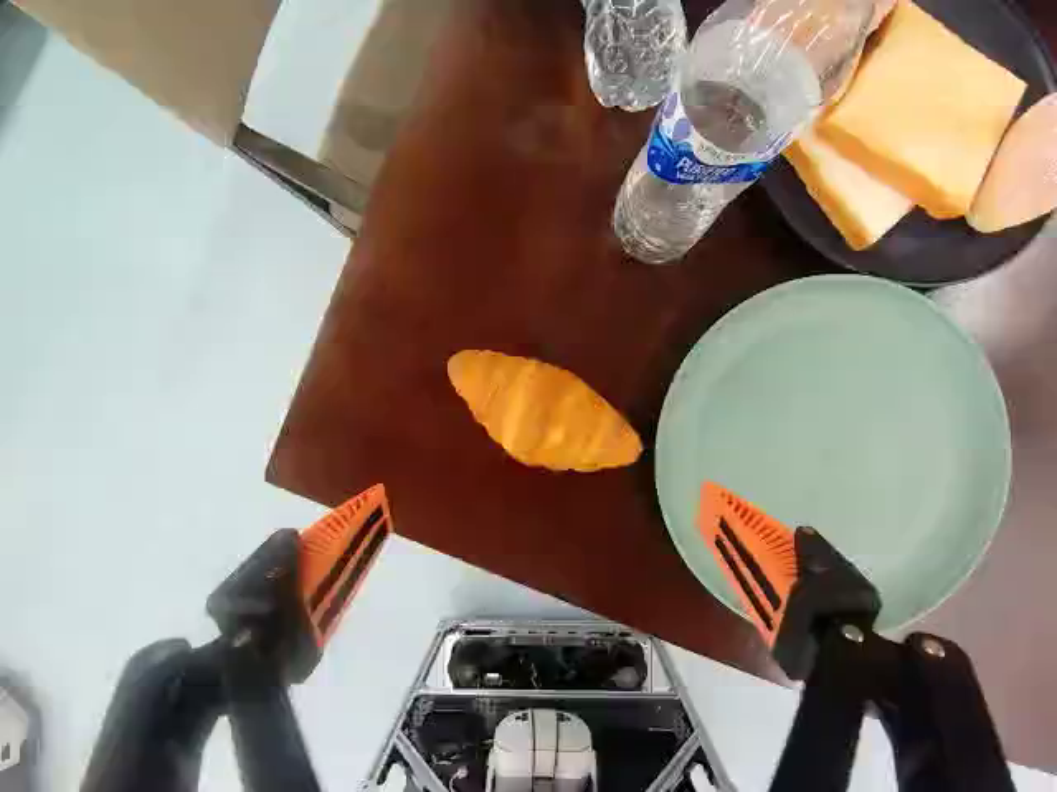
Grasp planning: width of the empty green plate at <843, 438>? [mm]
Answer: 258 millimetres
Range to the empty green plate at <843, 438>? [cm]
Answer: 29.2 centimetres
